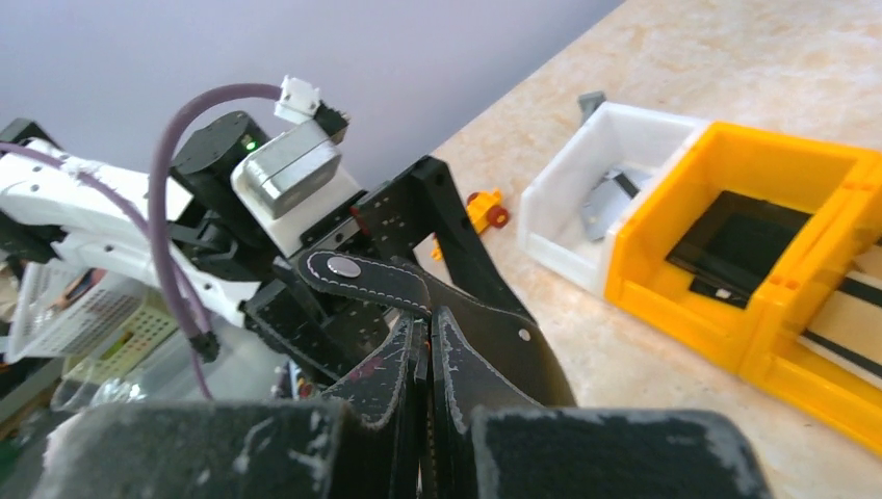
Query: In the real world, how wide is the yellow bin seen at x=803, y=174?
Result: approximately 12.4 centimetres
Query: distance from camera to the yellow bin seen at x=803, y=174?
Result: approximately 35.6 centimetres
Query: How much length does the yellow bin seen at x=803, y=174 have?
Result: approximately 18.3 centimetres
